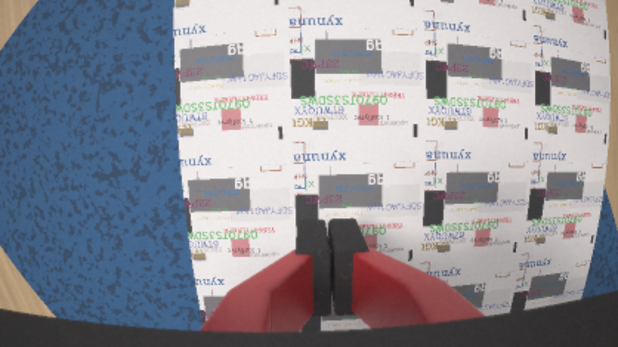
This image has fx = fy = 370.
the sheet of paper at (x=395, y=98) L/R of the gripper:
right
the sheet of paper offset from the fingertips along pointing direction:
2 centimeters
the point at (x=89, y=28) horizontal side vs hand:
left
